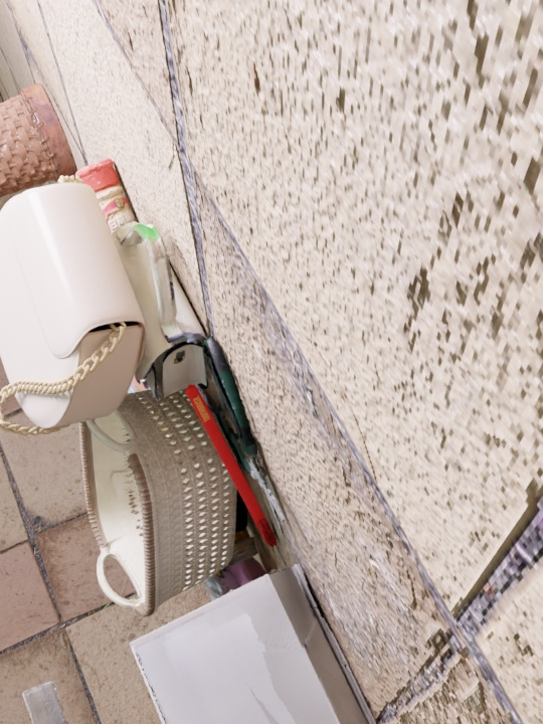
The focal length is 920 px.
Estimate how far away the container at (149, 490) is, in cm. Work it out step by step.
Endpoints: (150, 391), (150, 614)
Physical size ≈ 24.7 cm
Size in the image = 614 - 391 = 223 px
Distance = focal length * physical size / size in the image = 920 * 24.7 / 223 = 101.9 cm
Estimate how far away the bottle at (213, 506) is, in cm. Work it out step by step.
Endpoints: (192, 413), (192, 579)
Physical size ≈ 20.4 cm
Size in the image = 579 - 413 = 166 px
Distance = focal length * physical size / size in the image = 920 * 20.4 / 166 = 113.1 cm
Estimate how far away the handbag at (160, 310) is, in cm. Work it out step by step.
Endpoints: (148, 224), (173, 392)
Physical size ≈ 15.6 cm
Size in the image = sqrt((173 - 148)^2 + (392 - 224)^2) = 170 px
Distance = focal length * physical size / size in the image = 920 * 15.6 / 170 = 84.4 cm
